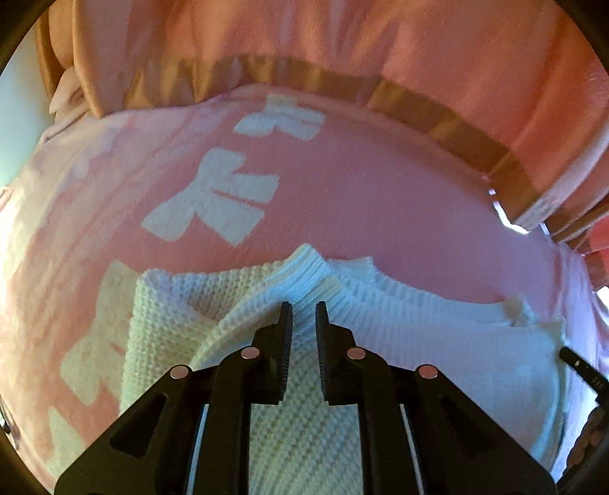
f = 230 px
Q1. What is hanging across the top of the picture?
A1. An orange-pink curtain or fabric drape

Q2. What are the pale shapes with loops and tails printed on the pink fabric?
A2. Bows

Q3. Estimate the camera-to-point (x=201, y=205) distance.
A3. Roughly 18.1 centimeters.

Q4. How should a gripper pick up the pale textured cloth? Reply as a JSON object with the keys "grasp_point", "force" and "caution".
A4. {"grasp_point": "the raised fold in front of the jaws", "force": "gentle but firm enough that the cloth doesn't slip", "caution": "lift slowly and avoid pinching the pink fabric underneath"}

